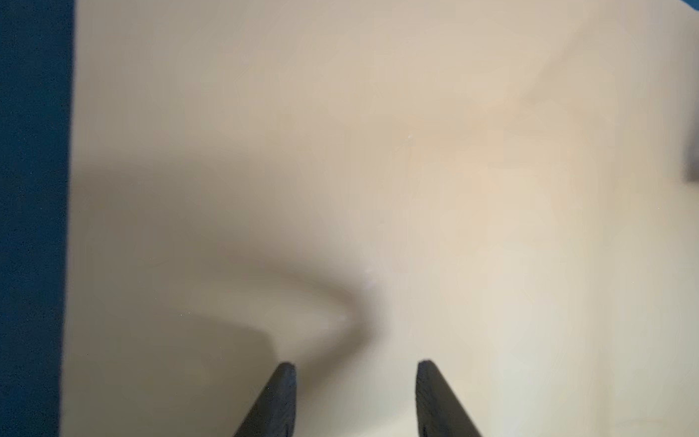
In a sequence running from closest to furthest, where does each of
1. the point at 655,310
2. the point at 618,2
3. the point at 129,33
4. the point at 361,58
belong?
the point at 129,33 → the point at 361,58 → the point at 618,2 → the point at 655,310

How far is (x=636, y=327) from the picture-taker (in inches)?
6.43

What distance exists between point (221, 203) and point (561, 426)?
0.537ft

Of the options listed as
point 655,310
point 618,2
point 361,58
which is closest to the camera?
point 361,58

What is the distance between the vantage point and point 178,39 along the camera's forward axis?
87 mm

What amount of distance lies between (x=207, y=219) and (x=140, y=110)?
0.031 m

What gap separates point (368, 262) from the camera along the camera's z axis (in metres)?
0.111

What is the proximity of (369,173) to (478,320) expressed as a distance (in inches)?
2.68

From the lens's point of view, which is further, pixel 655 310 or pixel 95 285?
pixel 655 310

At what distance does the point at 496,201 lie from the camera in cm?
12.8

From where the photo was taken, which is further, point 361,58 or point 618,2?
point 618,2

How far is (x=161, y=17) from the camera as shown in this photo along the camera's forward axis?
85mm

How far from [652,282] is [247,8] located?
0.214 meters

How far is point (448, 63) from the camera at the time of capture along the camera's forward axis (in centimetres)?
11.6

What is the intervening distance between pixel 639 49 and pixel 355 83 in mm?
151

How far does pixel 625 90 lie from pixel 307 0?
154 mm

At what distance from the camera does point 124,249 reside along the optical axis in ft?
0.286

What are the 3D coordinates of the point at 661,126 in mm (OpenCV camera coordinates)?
(158, -44, 162)

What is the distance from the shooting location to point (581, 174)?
14.4 centimetres

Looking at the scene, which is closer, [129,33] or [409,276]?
[129,33]

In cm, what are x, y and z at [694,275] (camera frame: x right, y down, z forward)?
(18.9, 2.9, 18.0)

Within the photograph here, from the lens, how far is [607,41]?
5.71 inches

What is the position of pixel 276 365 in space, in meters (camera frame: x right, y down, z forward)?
(-0.022, 0.041, 0.103)
